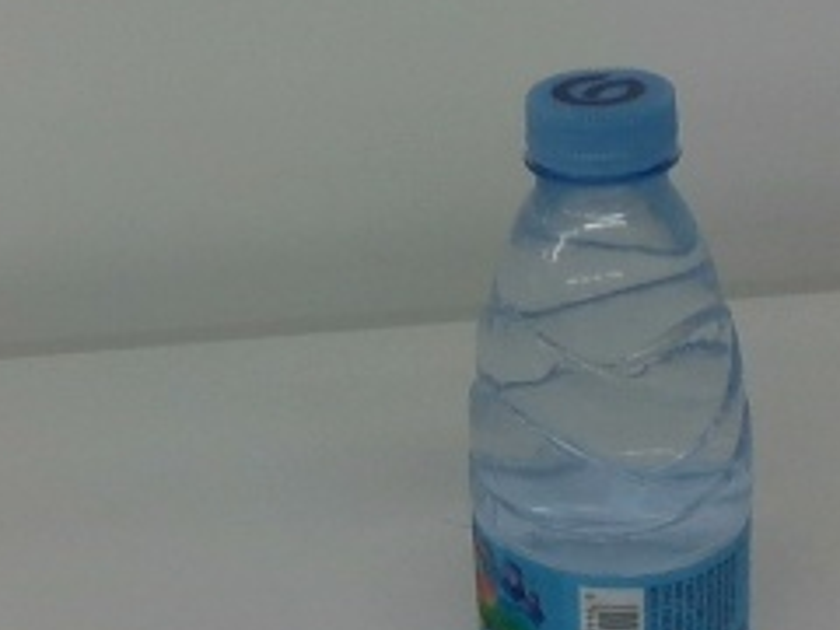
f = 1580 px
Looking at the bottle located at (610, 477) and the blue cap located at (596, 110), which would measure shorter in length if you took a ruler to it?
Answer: The blue cap
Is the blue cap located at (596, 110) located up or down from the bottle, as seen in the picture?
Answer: Up
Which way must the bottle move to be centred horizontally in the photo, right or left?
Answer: Left
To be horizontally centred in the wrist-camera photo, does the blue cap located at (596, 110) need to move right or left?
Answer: Left
